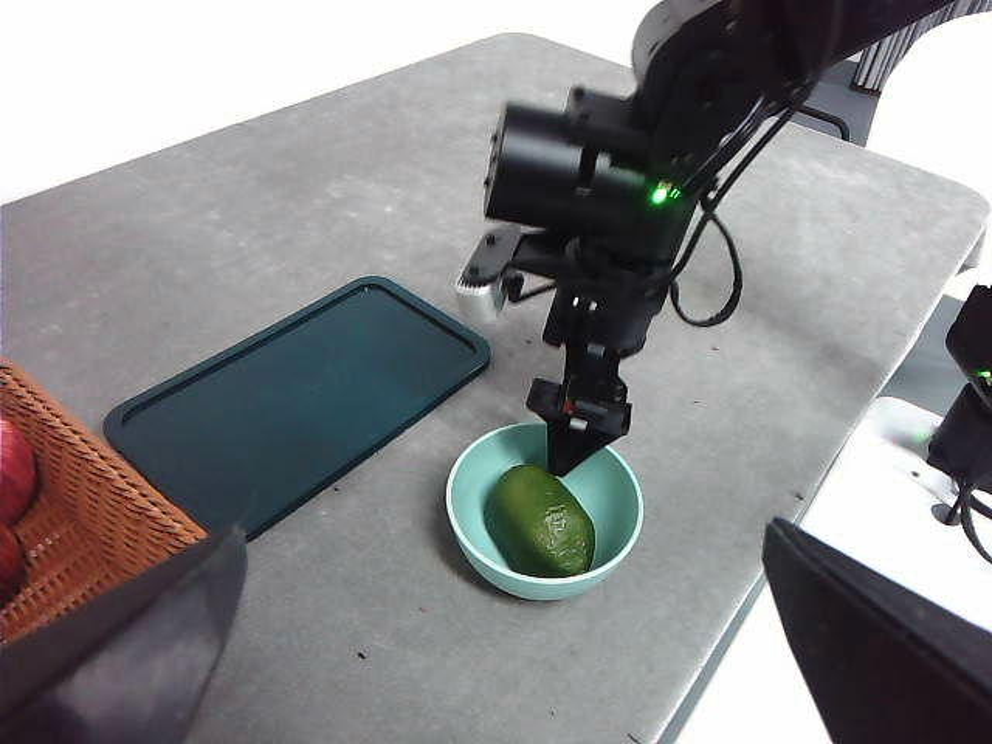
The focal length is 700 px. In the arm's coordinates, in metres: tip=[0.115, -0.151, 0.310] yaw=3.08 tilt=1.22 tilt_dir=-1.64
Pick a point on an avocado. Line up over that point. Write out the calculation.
Avocado: at (543, 530)
Spot straight below the gripper: below the picture
Gap right in the picture ≈ 0.027 m
Gap up in the picture ≈ 0.196 m
Picture right, in the arm's axes = (cos(yaw), sin(yaw)) = (cos(3.08), sin(3.08)) = (-0.998, 0.062)
Picture up, in the arm's axes = (-sin(yaw), cos(yaw)) = (-0.062, -0.998)
Move = gap right * picture right + gap up * picture up = 0.027 * (-0.998, 0.062) + 0.196 * (-0.062, -0.998) = (-0.039, -0.194) m
Target = tip + move = (0.115, -0.151) + (-0.039, -0.194) = (0.076, -0.345) m
Distance to move = sqrt((-0.039)^2 + (-0.194)^2) = 0.198 m
Already lined up (within 0.02 m)? 0.198 >= 0.02, so no
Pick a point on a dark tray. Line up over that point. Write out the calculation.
Dark tray: at (250, 433)
Spot straight below the gripper: below the picture
Gap right in the picture ≈ -0.187 m
Gap up in the picture ≈ 0.296 m
Picture right, in the arm's axes = (cos(yaw), sin(yaw)) = (cos(3.08), sin(3.08)) = (-0.998, 0.062)
Picture up, in the arm's axes = (-sin(yaw), cos(yaw)) = (-0.062, -0.998)
Move = gap right * picture right + gap up * picture up = -0.187 * (-0.998, 0.062) + 0.296 * (-0.062, -0.998) = (0.168, -0.307) m
Target = tip + move = (0.115, -0.151) + (0.168, -0.307) = (0.283, -0.458) m
Distance to move = sqrt(0.168^2 + (-0.307)^2) = 0.350 m
Already lined up (within 0.02 m)? 0.350 >= 0.02, so no
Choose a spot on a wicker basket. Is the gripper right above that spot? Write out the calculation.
Wicker basket: at (98, 526)
Spot straight below the gripper: below the picture
Gap right in the picture ≈ -0.245 m
Gap up in the picture ≈ 0.193 m
Picture right, in the arm's axes = (cos(yaw), sin(yaw)) = (cos(3.08), sin(3.08)) = (-0.998, 0.062)
Picture up, in the arm's axes = (-sin(yaw), cos(yaw)) = (-0.062, -0.998)
Move = gap right * picture right + gap up * picture up = -0.245 * (-0.998, 0.062) + 0.193 * (-0.062, -0.998) = (0.233, -0.208) m
Target = tip + move = (0.115, -0.151) + (0.233, -0.208) = (0.348, -0.359) m
Distance to move = sqrt(0.233^2 + (-0.208)^2) = 0.312 m
Lined up (within 0.02 m)? 0.312 >= 0.02, so no
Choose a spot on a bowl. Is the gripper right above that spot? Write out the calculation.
Bowl: at (605, 487)
Spot straight below the gripper: below the picture
Gap right in the picture ≈ 0.071 m
Gap up in the picture ≈ 0.235 m
Picture right, in the arm's axes = (cos(yaw), sin(yaw)) = (cos(3.08), sin(3.08)) = (-0.998, 0.062)
Picture up, in the arm's axes = (-sin(yaw), cos(yaw)) = (-0.062, -0.998)
Move = gap right * picture right + gap up * picture up = 0.071 * (-0.998, 0.062) + 0.235 * (-0.062, -0.998) = (-0.085, -0.230) m
Target = tip + move = (0.115, -0.151) + (-0.085, -0.230) = (0.030, -0.381) m
Distance to move = sqrt((-0.085)^2 + (-0.230)^2) = 0.245 m
Lined up (within 0.02 m)? 0.245 >= 0.02, so no
